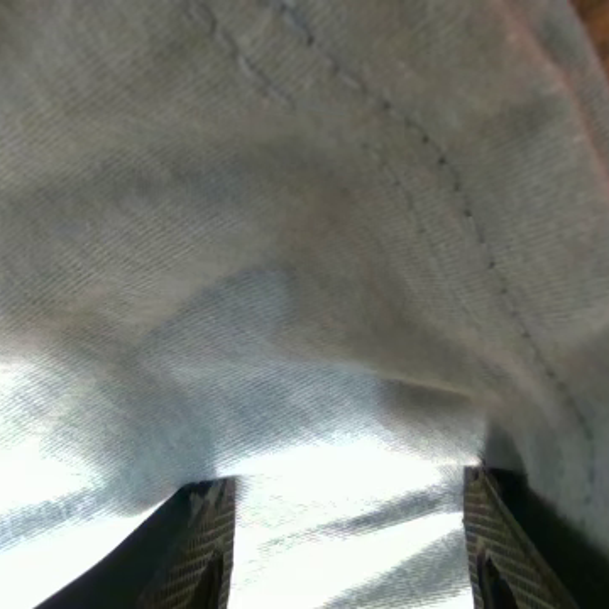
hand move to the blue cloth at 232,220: 1.4 centimeters left; 5.2 centimeters up; 0.6 centimeters back
